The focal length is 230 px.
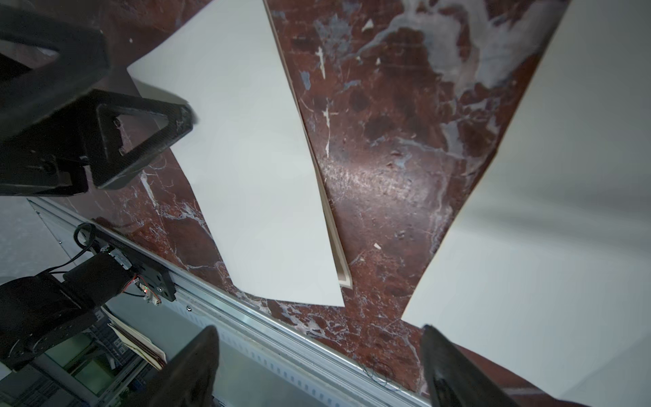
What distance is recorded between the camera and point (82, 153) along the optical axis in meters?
0.16

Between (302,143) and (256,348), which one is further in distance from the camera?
(256,348)

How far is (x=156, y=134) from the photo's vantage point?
159 millimetres

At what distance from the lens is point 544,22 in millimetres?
78

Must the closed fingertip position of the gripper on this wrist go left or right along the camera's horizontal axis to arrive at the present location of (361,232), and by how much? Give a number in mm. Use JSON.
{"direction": "right", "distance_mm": 28}

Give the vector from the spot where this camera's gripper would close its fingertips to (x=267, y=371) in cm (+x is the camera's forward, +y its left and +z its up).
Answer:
(24.8, 7.6, -18.2)

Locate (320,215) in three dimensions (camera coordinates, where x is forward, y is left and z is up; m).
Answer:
(0.160, -0.002, -0.007)

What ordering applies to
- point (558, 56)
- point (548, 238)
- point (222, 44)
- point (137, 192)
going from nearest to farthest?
1. point (558, 56)
2. point (548, 238)
3. point (222, 44)
4. point (137, 192)

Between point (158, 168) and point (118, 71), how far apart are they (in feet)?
0.25

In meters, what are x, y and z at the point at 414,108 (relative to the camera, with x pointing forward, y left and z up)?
(0.106, -0.045, 0.042)

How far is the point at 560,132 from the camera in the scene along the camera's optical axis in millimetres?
86

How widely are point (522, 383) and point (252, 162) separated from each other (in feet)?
0.76

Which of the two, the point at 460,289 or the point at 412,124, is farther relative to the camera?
the point at 460,289

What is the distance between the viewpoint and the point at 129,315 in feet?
1.88

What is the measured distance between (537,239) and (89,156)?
269 millimetres

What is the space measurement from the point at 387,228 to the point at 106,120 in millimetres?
205

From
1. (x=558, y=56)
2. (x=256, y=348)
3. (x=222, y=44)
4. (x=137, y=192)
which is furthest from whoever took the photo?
(x=256, y=348)

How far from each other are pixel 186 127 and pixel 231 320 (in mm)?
253

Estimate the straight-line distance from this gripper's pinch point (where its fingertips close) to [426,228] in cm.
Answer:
8.1

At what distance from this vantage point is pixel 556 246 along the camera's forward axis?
0.337ft

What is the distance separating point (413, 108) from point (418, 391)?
0.759ft

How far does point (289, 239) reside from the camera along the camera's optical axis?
0.19 m

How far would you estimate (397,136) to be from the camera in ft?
0.38

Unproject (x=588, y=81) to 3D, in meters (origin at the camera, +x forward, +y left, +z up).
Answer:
(0.077, -0.092, 0.039)

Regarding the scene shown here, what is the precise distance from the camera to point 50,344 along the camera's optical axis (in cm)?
26.5

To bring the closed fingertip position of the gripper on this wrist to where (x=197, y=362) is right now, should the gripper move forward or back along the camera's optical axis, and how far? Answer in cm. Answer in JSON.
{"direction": "back", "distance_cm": 1.8}

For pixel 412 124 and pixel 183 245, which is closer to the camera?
pixel 412 124
